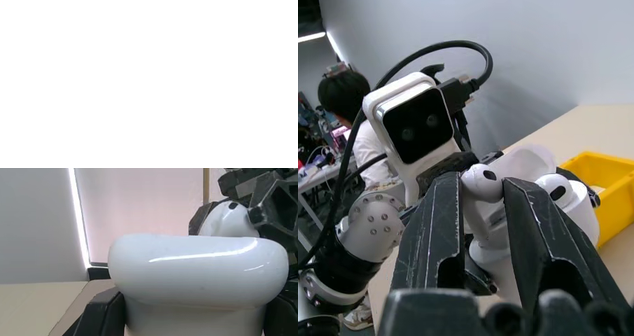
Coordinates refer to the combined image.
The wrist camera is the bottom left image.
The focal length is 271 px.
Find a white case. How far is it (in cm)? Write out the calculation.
Location: (198, 293)
Opposite edges: (123, 294), (273, 299)
Size in the image = sqrt((273 - 123)^2 + (299 - 294)^2) = 150 px
Real size ≈ 4.6 cm
Distance from the camera = focal length * real size / size in the image = 271 * 4.6 / 150 = 8.3 cm
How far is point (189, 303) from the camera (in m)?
0.082
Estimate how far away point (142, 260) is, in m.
0.079
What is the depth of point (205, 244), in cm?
8.0
